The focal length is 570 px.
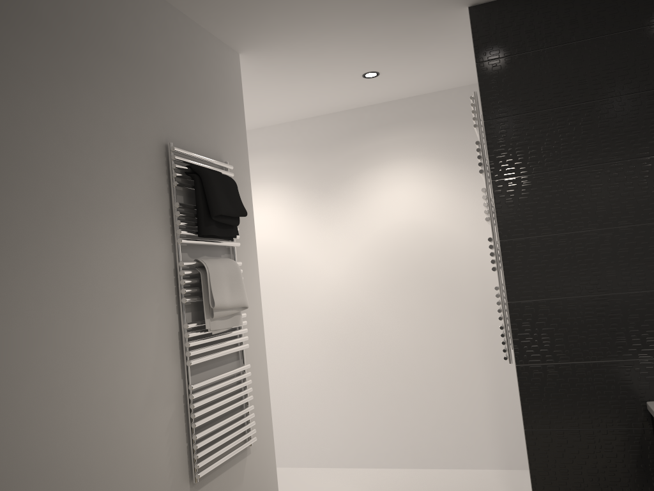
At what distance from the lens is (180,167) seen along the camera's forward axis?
2.23 meters

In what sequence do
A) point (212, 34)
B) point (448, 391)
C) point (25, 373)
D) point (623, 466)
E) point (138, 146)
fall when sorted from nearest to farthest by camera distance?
point (25, 373), point (138, 146), point (623, 466), point (212, 34), point (448, 391)

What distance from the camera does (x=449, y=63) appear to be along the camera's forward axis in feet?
11.2

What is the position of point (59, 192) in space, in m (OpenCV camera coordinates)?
(-0.79, -0.10, 1.68)

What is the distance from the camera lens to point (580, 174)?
97.8 inches

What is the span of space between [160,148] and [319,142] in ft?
6.90

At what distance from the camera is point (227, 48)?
2.85 m

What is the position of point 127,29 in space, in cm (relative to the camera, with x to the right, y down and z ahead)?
(-74, -73, 209)

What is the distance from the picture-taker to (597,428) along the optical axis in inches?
94.6

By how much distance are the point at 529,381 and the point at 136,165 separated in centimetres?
188

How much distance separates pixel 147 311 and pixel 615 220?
6.38 feet

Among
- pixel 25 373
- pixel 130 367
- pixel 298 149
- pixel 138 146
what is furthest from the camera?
pixel 298 149

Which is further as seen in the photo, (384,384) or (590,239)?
(384,384)

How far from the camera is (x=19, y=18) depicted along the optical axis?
5.32 ft

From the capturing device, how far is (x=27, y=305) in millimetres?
1519

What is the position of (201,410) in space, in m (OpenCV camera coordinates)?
(-0.48, 0.70, 2.16)

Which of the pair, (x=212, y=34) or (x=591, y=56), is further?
(x=212, y=34)

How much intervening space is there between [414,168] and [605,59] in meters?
1.61

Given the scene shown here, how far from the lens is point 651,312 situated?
7.75 ft

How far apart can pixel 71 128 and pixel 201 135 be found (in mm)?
782

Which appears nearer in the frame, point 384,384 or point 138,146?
point 138,146

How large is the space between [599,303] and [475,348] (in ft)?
4.58

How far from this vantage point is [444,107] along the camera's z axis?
12.8 feet
